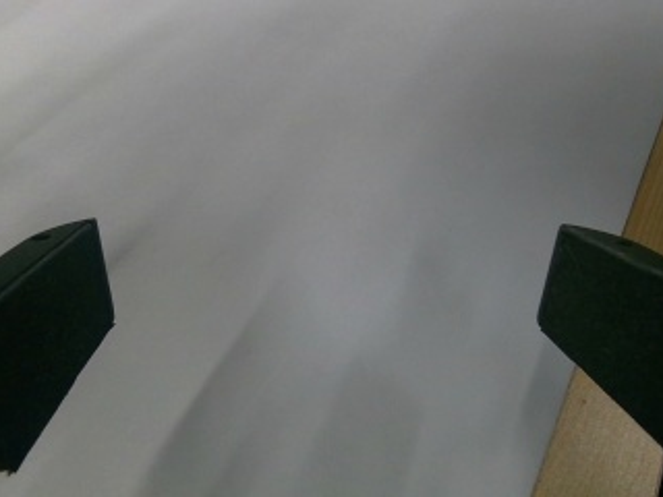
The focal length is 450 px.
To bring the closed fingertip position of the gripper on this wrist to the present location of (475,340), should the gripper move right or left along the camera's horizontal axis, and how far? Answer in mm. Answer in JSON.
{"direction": "right", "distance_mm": 42}

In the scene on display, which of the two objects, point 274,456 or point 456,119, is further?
point 456,119

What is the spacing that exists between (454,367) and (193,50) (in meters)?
0.185

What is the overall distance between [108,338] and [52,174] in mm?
80

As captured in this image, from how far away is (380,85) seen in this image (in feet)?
0.656

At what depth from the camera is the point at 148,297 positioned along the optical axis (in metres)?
0.142

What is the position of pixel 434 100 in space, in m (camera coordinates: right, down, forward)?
(0.043, -0.063, 0.195)

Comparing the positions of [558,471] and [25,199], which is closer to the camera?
[558,471]

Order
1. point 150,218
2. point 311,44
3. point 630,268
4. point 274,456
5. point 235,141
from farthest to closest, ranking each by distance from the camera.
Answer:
1. point 311,44
2. point 235,141
3. point 150,218
4. point 274,456
5. point 630,268

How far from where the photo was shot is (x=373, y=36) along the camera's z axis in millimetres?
220

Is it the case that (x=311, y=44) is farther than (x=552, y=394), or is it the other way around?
(x=311, y=44)

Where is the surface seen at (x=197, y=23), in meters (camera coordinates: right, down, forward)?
(-0.069, -0.116, 0.225)

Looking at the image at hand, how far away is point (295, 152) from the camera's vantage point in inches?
6.99

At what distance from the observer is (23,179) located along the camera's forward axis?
0.168 m

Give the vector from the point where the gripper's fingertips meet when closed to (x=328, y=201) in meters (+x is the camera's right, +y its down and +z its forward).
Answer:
(-0.002, -0.019, 0.052)

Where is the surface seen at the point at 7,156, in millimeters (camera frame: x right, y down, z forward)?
(-135, -38, 175)

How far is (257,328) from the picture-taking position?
13.7cm

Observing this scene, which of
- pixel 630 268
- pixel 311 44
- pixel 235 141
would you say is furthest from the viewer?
pixel 311 44

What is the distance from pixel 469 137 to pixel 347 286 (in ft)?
0.276

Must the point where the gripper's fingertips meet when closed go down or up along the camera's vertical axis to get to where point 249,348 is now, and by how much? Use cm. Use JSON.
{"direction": "down", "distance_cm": 2.8}

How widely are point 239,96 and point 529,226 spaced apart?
0.421ft

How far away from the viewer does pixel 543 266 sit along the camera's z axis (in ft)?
0.498

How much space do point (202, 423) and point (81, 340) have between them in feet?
0.172

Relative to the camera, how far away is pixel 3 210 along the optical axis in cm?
16.0

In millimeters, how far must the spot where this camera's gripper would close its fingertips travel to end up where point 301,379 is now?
40

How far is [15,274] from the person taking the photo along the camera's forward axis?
0.218 feet

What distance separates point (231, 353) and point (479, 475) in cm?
7.4
